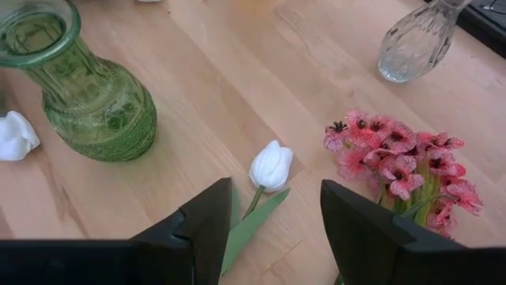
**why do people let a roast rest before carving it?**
resting helps the meat hold on to its juices when it's cut.

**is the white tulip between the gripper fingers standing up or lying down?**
lying down

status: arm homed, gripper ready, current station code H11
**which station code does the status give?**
the station code is H11.

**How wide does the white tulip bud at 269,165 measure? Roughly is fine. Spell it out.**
thirty-two millimetres

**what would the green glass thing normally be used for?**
it's normally used for holding flowers in water.

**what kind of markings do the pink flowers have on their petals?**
they have darker speckles and patches on the pink petals.

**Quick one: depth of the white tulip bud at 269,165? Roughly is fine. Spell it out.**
two hundred twenty millimetres

